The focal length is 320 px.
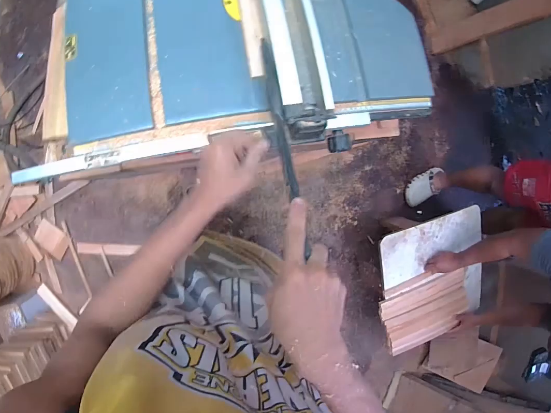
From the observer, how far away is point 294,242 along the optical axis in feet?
1.032

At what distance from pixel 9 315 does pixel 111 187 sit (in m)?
0.803

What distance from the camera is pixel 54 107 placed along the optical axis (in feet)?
2.161

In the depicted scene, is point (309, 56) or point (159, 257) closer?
point (159, 257)

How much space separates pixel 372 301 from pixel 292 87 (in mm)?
1399

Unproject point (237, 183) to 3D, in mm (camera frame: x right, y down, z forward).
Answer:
(-50, -30, 420)

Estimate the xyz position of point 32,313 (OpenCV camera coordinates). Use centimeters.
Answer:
(-108.3, 51.3, 108.3)

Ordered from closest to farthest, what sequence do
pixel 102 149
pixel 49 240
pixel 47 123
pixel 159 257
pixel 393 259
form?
pixel 159 257, pixel 102 149, pixel 47 123, pixel 393 259, pixel 49 240

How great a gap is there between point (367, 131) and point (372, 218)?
72.4 cm

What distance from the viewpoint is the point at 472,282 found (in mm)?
1126

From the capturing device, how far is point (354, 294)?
156.3 cm

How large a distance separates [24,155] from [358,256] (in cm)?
169.1

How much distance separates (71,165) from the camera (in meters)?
0.461

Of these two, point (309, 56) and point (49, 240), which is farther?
point (49, 240)

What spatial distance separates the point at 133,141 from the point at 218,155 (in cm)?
17.6

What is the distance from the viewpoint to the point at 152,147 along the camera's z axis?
487 mm

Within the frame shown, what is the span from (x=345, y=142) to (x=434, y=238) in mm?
736

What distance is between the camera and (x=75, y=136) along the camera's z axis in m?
0.442

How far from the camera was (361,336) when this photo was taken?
1628mm

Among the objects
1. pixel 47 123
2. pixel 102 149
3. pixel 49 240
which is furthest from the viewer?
pixel 49 240

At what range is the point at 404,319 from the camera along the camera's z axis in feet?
3.435

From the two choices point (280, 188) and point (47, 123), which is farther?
point (280, 188)

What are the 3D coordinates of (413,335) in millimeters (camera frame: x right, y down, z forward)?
(524, 487, 1055)
